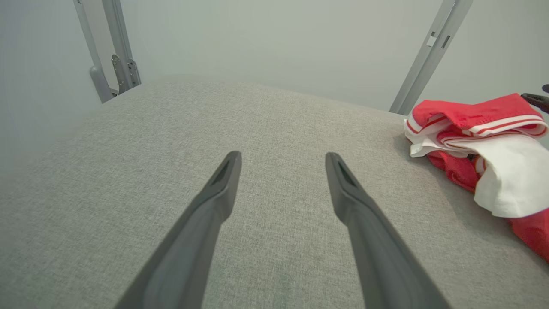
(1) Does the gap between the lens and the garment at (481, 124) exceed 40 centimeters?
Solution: No.
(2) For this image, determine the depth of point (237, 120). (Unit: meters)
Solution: 0.304 meters or so.
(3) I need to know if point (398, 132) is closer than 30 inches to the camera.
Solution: Yes.
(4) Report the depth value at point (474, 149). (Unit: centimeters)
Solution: The depth is 21.2 centimeters.
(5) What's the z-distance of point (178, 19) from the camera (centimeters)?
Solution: Roughly 65.9 centimeters.
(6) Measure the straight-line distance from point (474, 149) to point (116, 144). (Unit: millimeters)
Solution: Best guess: 398 millimeters.
